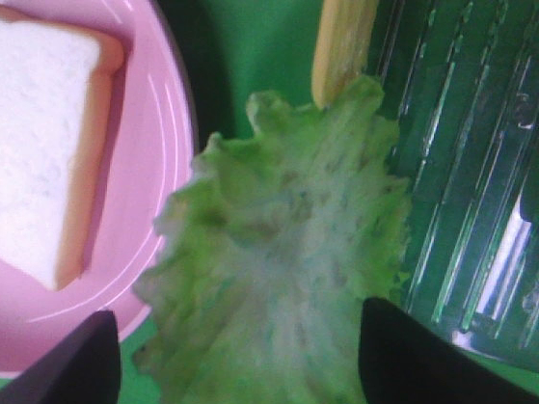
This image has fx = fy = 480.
Prompt: If the image is revealed gradually from the bottom up, which of the lettuce at pixel (279,288) or the yellow cheese at pixel (341,43) appears last?
Response: the yellow cheese

Prompt: Working up from the photo's lower edge, would the yellow cheese at pixel (341,43) be met later than the lettuce at pixel (279,288)?
Response: yes

